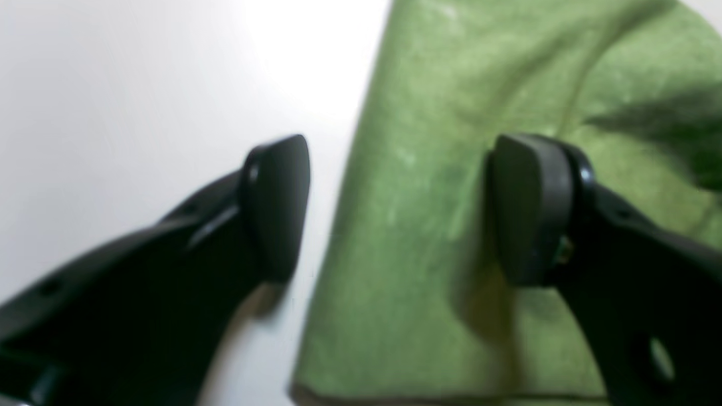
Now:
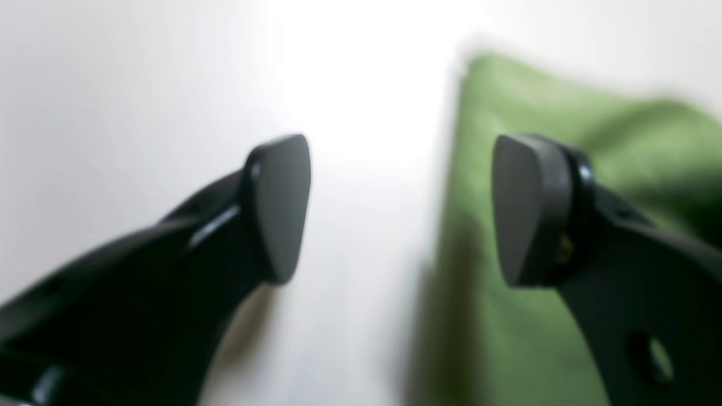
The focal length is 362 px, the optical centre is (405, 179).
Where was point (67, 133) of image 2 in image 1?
out of view
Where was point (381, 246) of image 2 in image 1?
hidden
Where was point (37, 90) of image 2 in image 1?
out of view
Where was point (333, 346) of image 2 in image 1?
hidden
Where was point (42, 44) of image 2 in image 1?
out of view
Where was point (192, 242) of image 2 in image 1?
on the gripper
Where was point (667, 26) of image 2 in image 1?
out of view
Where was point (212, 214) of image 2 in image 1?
on the gripper
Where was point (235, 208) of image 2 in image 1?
on the gripper
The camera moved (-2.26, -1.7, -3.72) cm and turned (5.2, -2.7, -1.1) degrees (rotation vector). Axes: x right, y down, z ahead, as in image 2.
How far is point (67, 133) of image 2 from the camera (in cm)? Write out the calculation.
Same point in image 1: out of view, so can't triangulate
Depth ~ 12.9 cm
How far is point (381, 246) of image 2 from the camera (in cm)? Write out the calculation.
Same point in image 1: hidden, so can't triangulate
Depth ~ 15.2 cm
